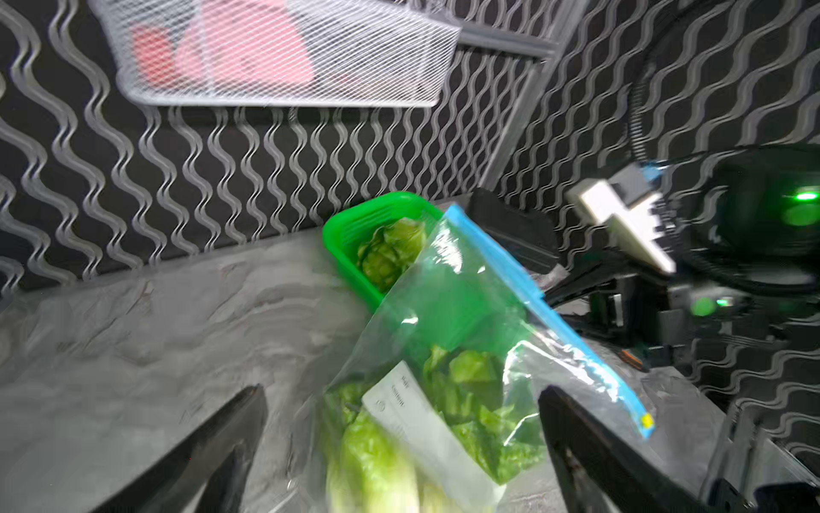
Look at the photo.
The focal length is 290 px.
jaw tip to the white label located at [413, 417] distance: 17.8 centimeters
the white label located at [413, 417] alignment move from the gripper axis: right: 0.8 centimeters / down: 15.0 centimeters
